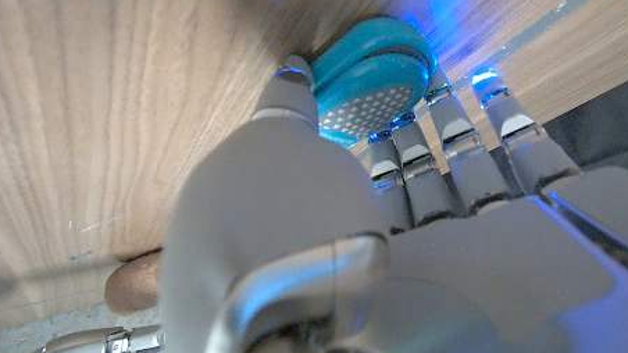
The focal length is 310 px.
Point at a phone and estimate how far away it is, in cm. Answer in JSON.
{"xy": [367, 85], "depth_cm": 12.5}
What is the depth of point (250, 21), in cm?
12.1
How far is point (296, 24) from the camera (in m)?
0.129
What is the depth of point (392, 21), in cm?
12.5
